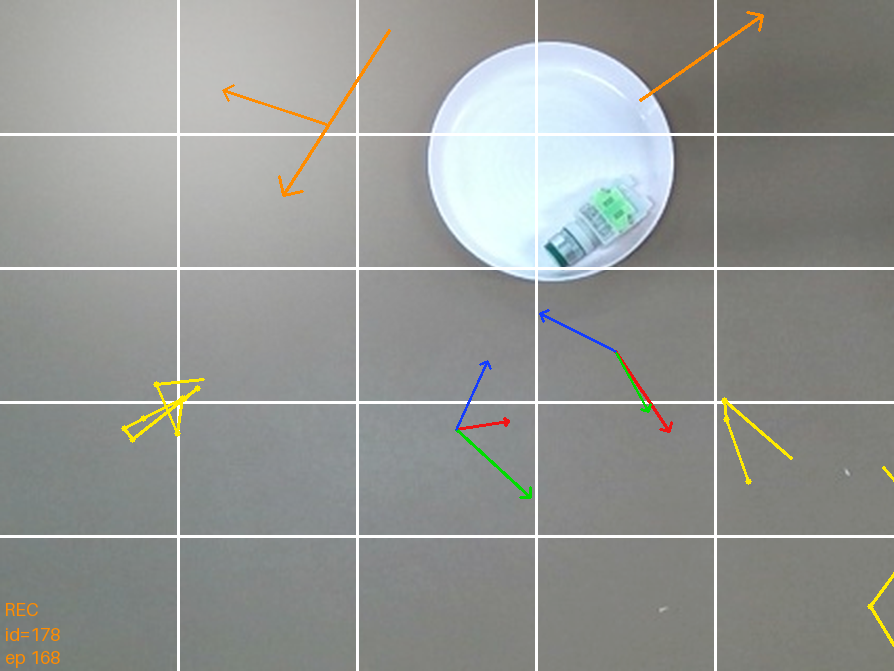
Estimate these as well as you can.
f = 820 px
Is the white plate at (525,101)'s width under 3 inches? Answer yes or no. No
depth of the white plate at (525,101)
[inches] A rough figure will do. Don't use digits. Twenty-five inches
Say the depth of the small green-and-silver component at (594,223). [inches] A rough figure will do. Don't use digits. Twenty-three inches
